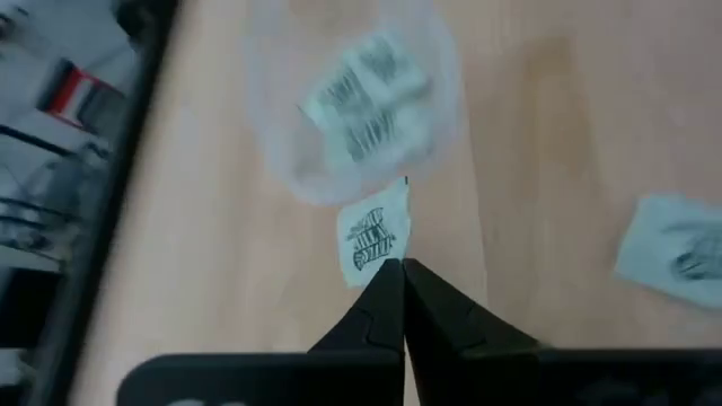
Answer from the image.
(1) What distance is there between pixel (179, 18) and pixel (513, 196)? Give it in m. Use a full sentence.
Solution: The actual distance between pixel (179, 18) and pixel (513, 196) is close to 0.397 m.
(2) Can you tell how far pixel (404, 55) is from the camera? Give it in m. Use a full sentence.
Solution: In camera coordinates, pixel (404, 55) has a depth of 0.201 m.
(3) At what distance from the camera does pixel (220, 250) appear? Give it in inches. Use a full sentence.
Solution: The estimated depth of pixel (220, 250) from the camera is 9.0 in.
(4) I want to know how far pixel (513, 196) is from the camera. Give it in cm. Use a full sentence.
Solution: Seen from the camera, pixel (513, 196) lies at a depth of 14.9 cm.
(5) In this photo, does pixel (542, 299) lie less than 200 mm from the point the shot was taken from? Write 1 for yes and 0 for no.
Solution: 1
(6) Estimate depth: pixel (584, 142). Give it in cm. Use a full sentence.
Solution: In this image, the depth of pixel (584, 142) is roughly 14.3 cm.
